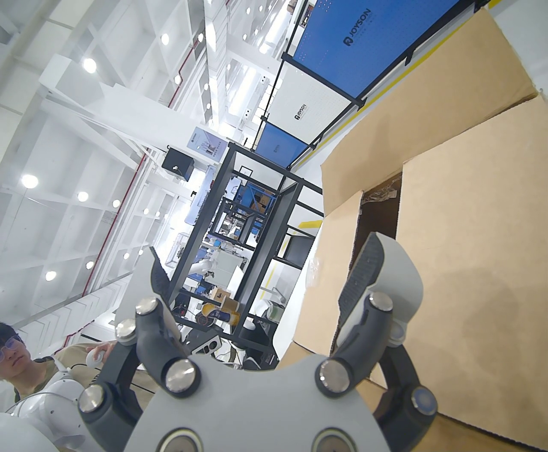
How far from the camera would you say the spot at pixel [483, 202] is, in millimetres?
147 millimetres

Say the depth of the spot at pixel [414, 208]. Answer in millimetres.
204 millimetres

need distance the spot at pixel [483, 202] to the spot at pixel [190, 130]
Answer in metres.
3.937 metres

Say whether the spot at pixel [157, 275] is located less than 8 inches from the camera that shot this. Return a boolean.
true

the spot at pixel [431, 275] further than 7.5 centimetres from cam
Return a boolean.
true

